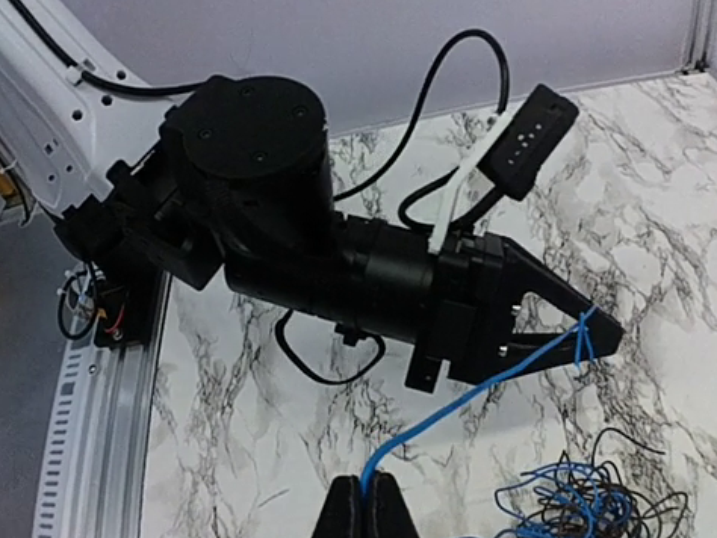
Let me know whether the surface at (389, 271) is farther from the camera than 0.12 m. Yes
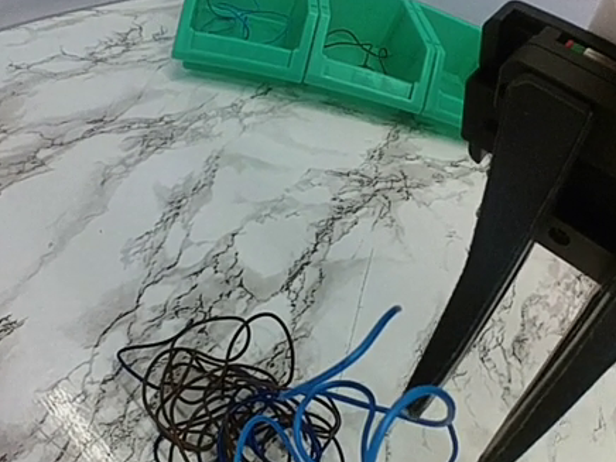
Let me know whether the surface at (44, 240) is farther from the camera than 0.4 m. No
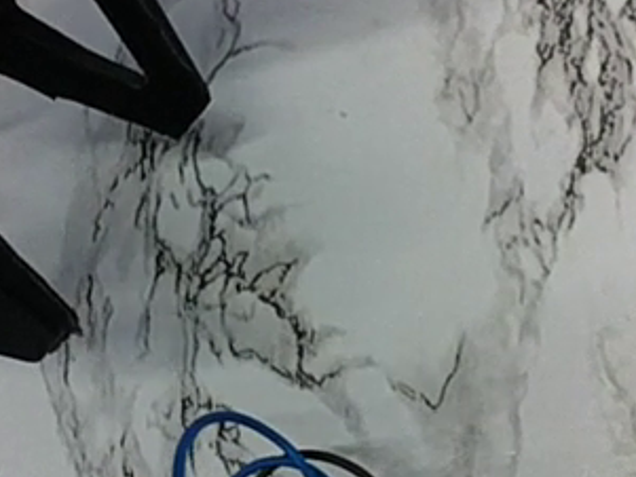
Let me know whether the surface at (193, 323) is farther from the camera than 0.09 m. Yes
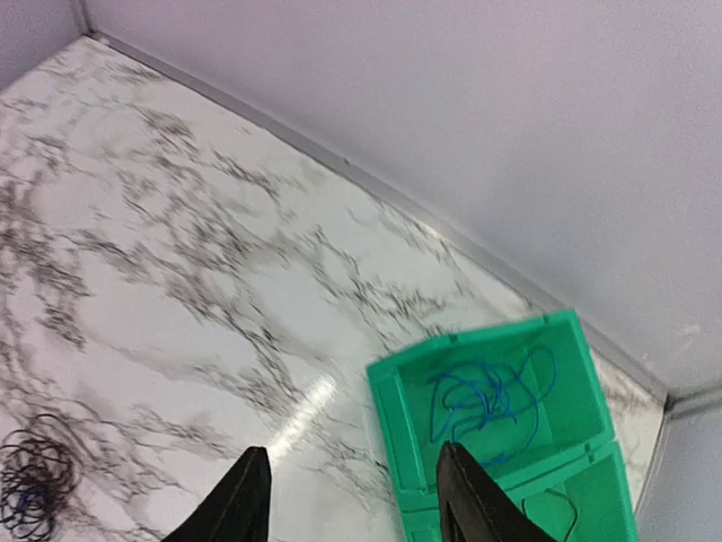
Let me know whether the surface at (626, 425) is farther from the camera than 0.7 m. No
